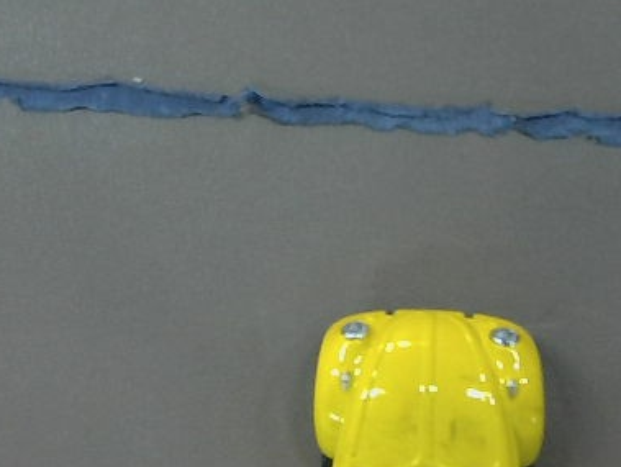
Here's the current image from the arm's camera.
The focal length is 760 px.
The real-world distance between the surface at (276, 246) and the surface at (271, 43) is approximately 51mm.
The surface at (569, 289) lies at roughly 173mm from the camera.
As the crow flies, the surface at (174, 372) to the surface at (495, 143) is 94mm.
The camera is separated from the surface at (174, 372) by 186mm.
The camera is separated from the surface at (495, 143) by 179mm.
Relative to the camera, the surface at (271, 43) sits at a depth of 189mm.
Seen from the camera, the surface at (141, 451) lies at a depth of 186mm.
